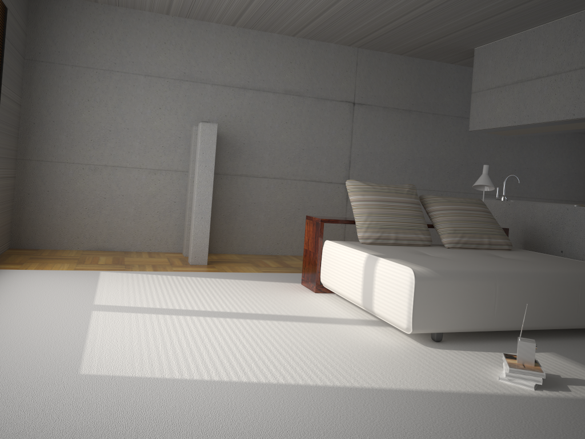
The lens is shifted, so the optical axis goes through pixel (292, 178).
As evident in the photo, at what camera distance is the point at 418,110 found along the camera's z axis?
7.94 meters

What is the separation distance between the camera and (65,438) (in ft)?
6.30

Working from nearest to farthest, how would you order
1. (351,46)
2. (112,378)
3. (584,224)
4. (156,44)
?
1. (112,378)
2. (584,224)
3. (156,44)
4. (351,46)

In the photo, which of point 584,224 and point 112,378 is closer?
point 112,378

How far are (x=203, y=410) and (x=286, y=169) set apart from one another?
16.9 ft

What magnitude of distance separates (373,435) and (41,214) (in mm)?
5412

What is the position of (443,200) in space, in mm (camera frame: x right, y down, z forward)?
(1552, 225, 5207)

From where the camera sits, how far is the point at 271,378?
2662 millimetres

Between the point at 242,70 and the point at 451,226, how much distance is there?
144 inches

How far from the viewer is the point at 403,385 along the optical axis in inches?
106

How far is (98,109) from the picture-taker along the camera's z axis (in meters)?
6.44

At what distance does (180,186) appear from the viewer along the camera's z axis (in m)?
6.78

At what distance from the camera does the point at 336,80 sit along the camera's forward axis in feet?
24.6

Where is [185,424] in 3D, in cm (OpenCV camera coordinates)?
(-44, 102, 209)

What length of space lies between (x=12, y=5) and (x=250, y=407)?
5.00 m

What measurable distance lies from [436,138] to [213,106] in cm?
358

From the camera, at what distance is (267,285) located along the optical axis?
5.04 m

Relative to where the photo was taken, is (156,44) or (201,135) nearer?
(201,135)

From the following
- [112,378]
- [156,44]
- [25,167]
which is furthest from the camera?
[156,44]

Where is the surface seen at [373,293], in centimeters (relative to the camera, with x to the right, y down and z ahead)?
(61, 87, 382)

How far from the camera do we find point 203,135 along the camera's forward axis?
5923 mm

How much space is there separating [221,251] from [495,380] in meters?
4.63

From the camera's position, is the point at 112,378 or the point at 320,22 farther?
the point at 320,22
